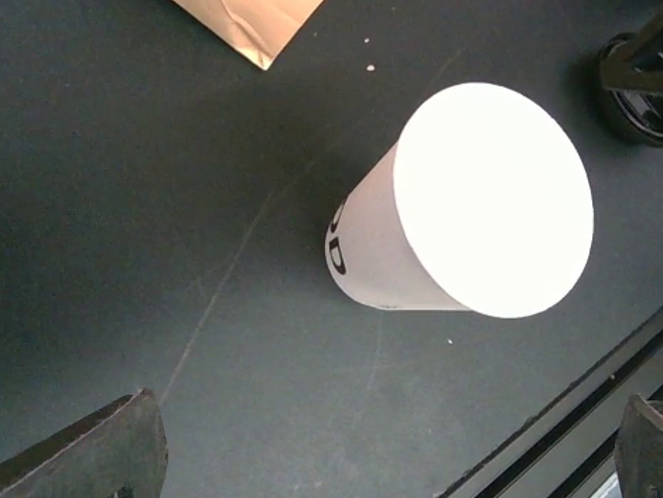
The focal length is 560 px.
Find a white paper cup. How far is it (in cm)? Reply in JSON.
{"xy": [474, 215], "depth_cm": 19.8}
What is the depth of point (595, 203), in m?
0.38
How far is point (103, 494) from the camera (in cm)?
7.7
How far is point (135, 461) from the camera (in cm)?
8.5
